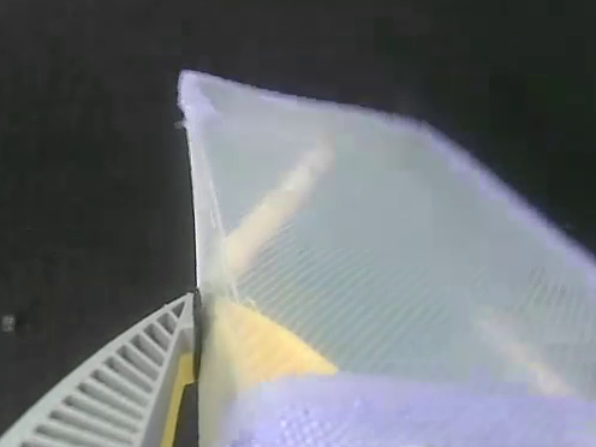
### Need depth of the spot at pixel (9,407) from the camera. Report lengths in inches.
11.0 inches.

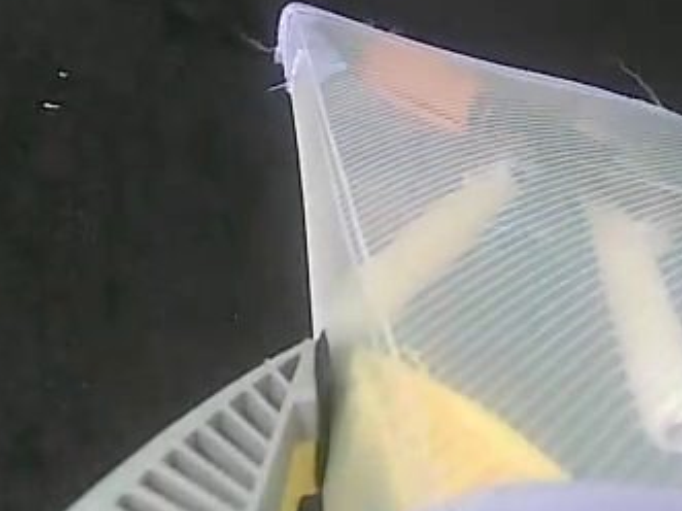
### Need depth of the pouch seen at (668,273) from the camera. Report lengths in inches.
8.1 inches.

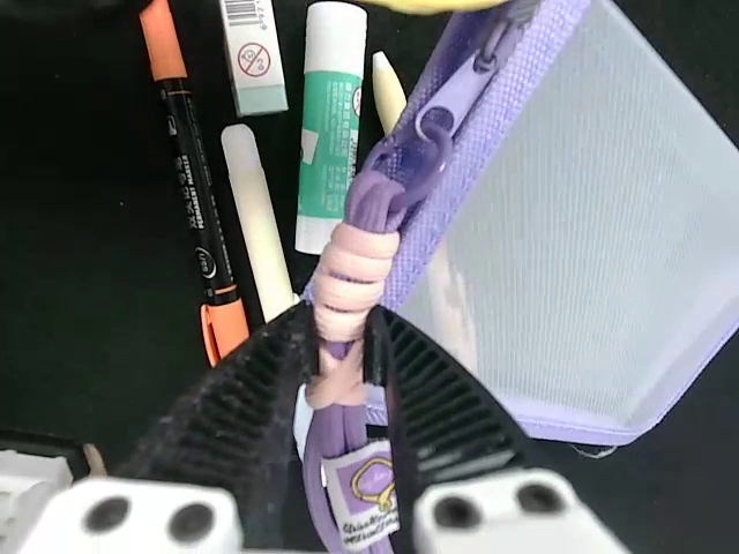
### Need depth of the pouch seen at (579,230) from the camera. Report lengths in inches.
9.5 inches.

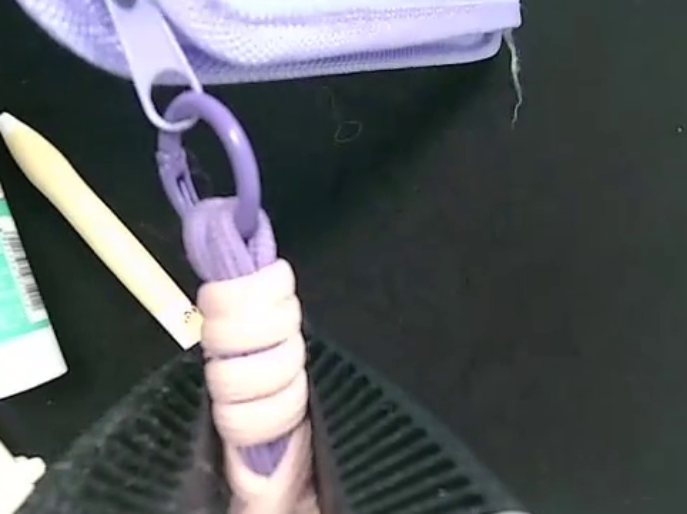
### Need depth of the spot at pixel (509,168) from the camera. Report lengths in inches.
10.1 inches.

